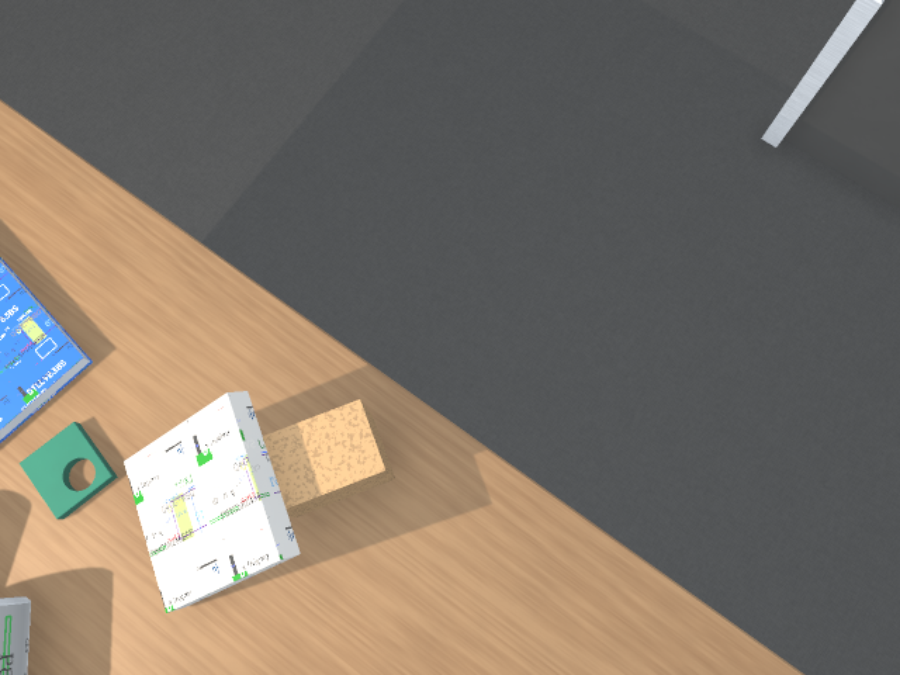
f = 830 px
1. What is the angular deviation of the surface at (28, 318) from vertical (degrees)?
90
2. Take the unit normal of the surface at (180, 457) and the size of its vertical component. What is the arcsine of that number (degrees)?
54
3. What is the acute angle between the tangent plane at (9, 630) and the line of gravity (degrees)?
24
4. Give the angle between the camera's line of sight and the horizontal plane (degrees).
75
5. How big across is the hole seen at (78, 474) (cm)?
2.9
